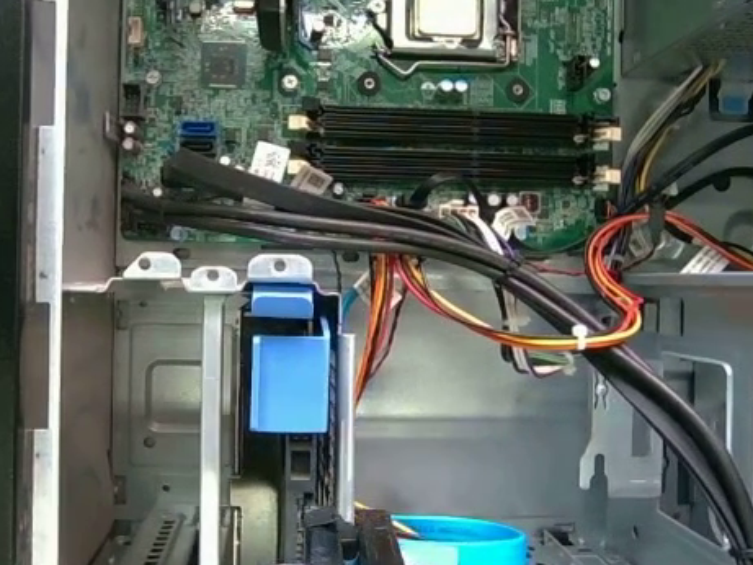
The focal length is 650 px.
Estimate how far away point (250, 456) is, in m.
0.180
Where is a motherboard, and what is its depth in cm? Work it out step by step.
Position in the image: (340, 38)
Edge pixels: (121, 63), (614, 63)
Size in the image = 614 − 121 = 493 px
Real size ≈ 24.8 cm
Depth = focal length × real size / size in the image = 650 × 24.8 / 493 = 32.7 cm
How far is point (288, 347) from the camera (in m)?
0.176
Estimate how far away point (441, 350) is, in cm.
33.9
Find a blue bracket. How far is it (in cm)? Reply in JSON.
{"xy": [289, 364], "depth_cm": 17.6}
